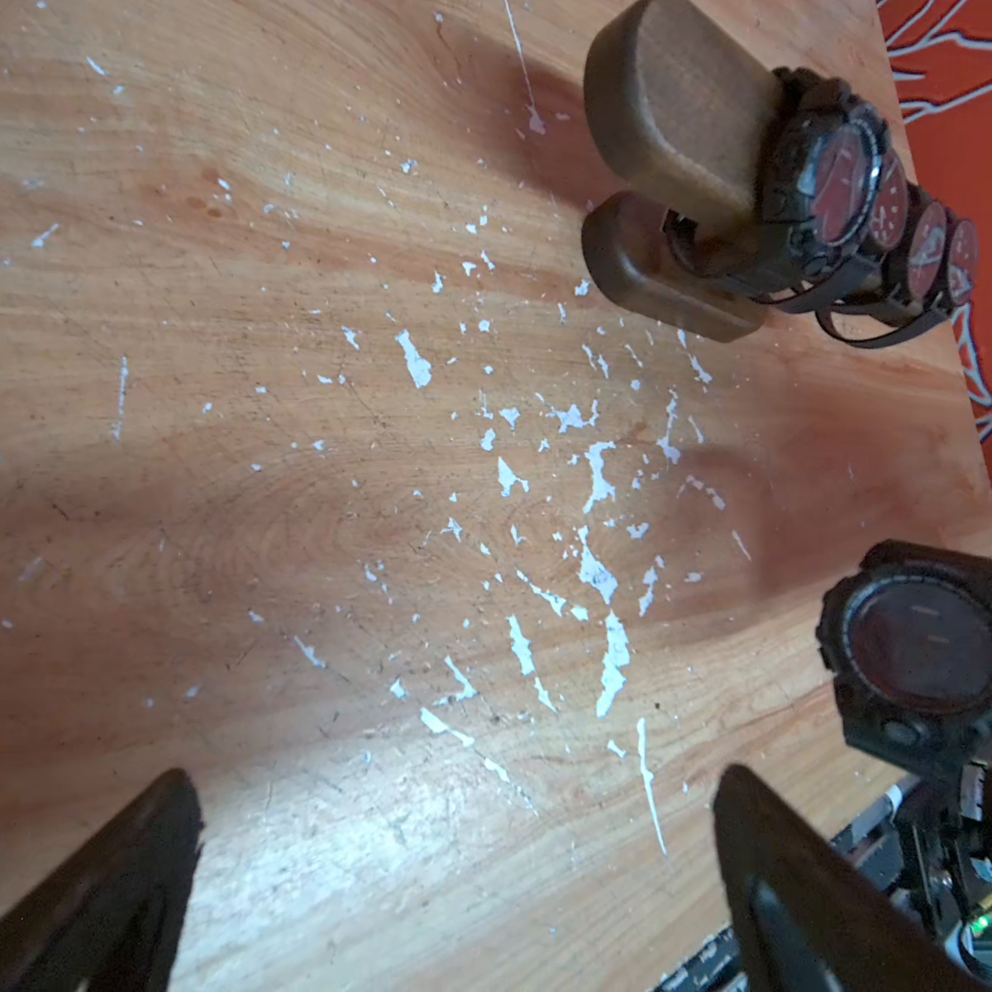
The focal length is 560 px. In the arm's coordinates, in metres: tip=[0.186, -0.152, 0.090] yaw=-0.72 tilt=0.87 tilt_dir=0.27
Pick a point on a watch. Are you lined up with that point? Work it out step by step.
Watch: at (919, 651)
Spot straight below the gripper: (305, 724)
Gap right in the image ≈ 0.173 m
Gap up in the image ≈ 0.016 m
Image right, in the arm's axes = (cos(yaw), sin(yaw)) = (cos(-0.72), sin(-0.72)) = (0.752, -0.659)
Image up, in the arm's axes = (-sin(yaw), cos(yaw)) = (0.659, 0.752)
Move = gap right · image right + gap up · image up = 0.173 · (0.752, -0.659) + 0.016 · (0.659, 0.752) = (0.141, -0.102) m
Target = tip + move = (0.186, -0.152) + (0.141, -0.102) = (0.327, -0.254) m
Length of the move = √(0.141² + (-0.102)²) = 0.174 m
Lined up (within 0.02 m)? 0.174 ≥ 0.02, so no
